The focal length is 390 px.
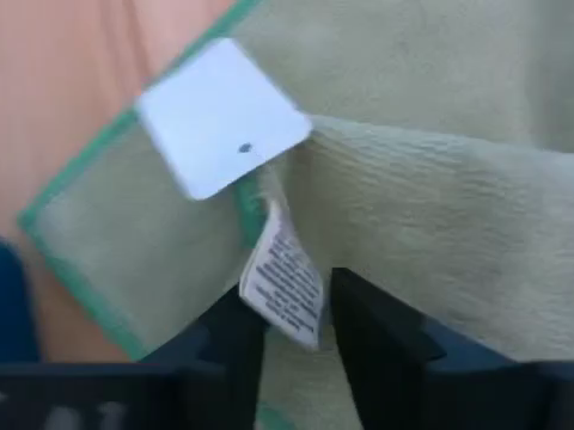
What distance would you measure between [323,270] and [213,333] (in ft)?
0.161

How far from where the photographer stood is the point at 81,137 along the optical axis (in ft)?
0.414

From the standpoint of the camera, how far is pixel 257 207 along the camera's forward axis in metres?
0.114

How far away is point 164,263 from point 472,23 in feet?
0.404

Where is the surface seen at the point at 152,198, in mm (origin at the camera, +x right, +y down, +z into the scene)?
(-44, -5, 124)

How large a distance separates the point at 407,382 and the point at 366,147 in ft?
0.206

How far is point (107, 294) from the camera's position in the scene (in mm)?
121

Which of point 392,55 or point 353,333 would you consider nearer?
point 353,333

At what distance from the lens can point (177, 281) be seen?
0.121 metres

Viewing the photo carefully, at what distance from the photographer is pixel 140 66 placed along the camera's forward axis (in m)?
0.128

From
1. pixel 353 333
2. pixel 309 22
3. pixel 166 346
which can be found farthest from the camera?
pixel 309 22

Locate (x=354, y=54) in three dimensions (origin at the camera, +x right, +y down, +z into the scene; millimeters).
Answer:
(21, -51, 126)

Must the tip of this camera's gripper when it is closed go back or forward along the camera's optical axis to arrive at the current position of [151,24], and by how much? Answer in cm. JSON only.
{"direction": "forward", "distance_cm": 2.0}

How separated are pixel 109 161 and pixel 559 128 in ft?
0.462

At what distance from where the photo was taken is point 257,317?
8.0cm

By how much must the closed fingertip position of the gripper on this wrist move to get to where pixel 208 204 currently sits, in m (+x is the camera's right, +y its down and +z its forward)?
(-0.027, -0.024, 0.013)

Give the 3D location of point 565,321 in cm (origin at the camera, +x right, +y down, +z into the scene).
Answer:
(7.8, 3.0, 11.3)

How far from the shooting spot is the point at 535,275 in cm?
11.1

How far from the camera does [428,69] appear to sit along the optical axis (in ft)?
0.407

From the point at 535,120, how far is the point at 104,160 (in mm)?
136

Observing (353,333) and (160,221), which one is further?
(160,221)

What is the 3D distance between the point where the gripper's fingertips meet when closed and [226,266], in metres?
0.024

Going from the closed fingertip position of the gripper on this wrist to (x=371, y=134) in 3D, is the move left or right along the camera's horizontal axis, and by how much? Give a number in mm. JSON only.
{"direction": "right", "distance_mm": 21}

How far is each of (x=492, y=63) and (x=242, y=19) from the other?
0.080 metres

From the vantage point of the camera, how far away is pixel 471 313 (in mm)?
108

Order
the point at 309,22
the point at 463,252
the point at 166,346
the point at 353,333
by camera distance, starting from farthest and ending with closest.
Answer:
the point at 309,22 > the point at 463,252 > the point at 353,333 > the point at 166,346

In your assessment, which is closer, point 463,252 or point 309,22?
point 463,252
